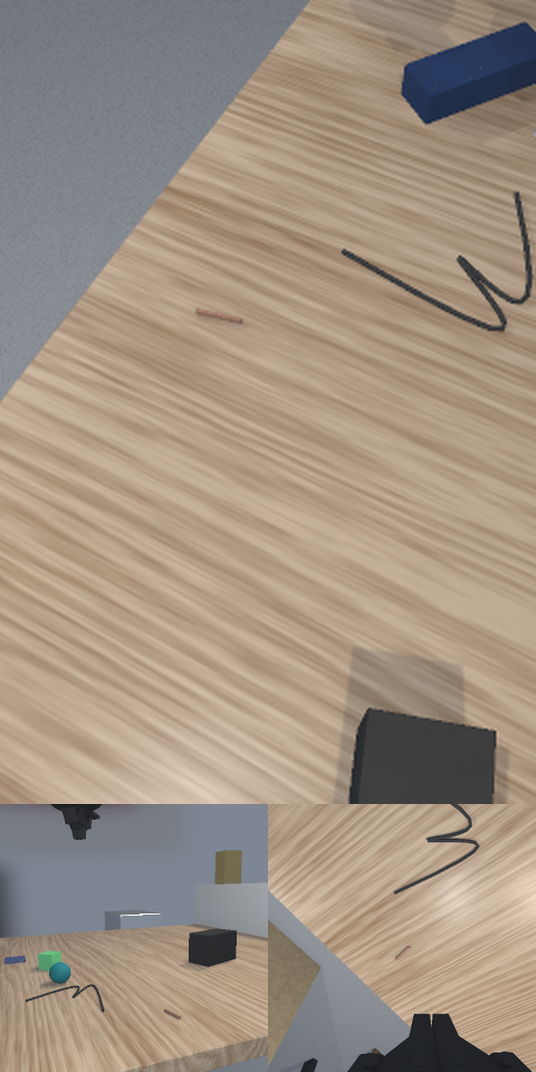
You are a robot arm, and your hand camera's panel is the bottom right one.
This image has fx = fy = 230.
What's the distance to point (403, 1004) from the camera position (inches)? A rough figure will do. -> It's about 18 inches away.
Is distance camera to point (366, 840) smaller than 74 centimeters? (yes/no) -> Yes
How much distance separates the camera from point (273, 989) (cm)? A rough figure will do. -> Looks like 118 centimeters.
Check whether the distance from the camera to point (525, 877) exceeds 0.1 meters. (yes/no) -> Yes
